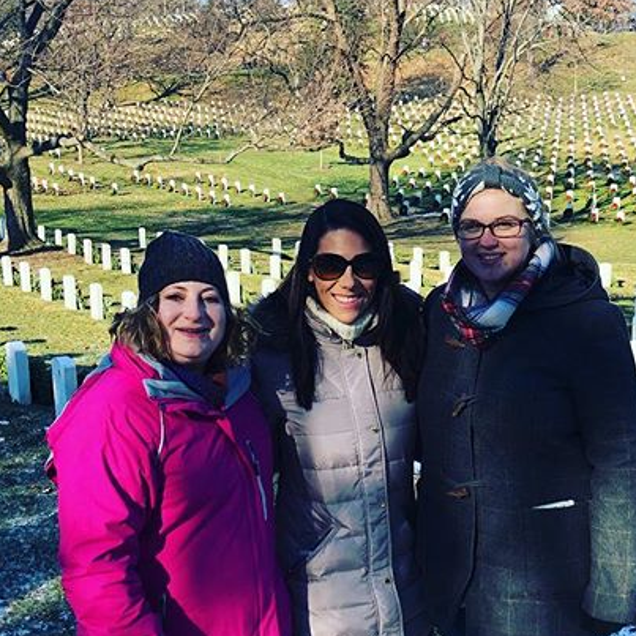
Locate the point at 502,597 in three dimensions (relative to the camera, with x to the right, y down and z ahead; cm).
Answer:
(45, 68, 235)

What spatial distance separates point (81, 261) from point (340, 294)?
16389mm

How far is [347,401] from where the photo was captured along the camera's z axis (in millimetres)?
2490

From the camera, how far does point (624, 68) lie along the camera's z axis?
5765cm

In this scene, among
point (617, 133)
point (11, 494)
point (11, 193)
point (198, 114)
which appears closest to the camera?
point (11, 494)

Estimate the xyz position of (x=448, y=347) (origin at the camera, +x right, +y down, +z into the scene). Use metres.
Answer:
(0.33, 0.07, 2.45)

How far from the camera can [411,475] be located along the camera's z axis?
2.62 m

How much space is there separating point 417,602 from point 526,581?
0.39 metres

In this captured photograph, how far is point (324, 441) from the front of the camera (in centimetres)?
248

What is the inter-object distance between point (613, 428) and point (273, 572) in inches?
35.2

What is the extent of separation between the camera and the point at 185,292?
2.36 meters

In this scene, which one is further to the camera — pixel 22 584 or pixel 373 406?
pixel 22 584

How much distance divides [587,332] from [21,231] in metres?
18.7

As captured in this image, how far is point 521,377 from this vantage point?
2.30m

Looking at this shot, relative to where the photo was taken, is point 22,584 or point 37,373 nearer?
point 22,584

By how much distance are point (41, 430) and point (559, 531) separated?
6135 millimetres

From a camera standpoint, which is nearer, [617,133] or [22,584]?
[22,584]

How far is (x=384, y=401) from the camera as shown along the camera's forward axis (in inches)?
99.2

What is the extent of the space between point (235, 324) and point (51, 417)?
6.19 m

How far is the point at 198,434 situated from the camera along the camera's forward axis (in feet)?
7.41

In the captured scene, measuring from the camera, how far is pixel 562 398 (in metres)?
2.29

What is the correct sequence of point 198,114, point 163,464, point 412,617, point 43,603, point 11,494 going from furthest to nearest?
point 198,114, point 11,494, point 43,603, point 412,617, point 163,464

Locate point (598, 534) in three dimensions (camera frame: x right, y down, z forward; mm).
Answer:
(667, 513, 2298)
